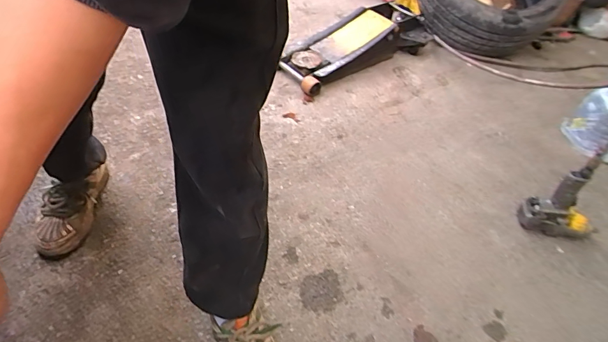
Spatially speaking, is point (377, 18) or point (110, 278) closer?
point (110, 278)

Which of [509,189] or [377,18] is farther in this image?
[377,18]

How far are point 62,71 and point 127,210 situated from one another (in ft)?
2.598

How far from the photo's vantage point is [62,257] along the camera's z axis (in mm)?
832

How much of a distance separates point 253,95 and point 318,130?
2.862 ft

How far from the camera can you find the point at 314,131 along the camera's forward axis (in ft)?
4.088

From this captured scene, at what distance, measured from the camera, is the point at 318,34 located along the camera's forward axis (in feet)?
5.865

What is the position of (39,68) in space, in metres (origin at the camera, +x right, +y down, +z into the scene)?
(-0.153, -0.059, 0.218)

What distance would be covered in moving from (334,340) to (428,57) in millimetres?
1490

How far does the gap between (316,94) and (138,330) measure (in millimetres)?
966

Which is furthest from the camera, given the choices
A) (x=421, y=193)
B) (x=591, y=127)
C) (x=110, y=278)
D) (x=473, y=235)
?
(x=591, y=127)

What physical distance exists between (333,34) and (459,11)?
22.76 inches

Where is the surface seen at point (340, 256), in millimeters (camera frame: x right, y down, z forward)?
(86, 202, 895)

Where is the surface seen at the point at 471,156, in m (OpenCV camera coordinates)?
(0.532, -0.046, 1.206)

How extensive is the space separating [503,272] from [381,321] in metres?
0.338

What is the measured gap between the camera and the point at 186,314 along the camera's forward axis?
77.0 centimetres

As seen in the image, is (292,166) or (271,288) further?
(292,166)

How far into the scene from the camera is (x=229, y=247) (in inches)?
19.47

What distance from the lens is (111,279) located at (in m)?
0.810

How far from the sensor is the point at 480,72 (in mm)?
1536

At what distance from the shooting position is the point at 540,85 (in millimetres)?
1417

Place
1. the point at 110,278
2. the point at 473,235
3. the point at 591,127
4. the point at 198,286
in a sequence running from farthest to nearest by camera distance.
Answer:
the point at 591,127, the point at 473,235, the point at 110,278, the point at 198,286

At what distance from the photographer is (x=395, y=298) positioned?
0.831m
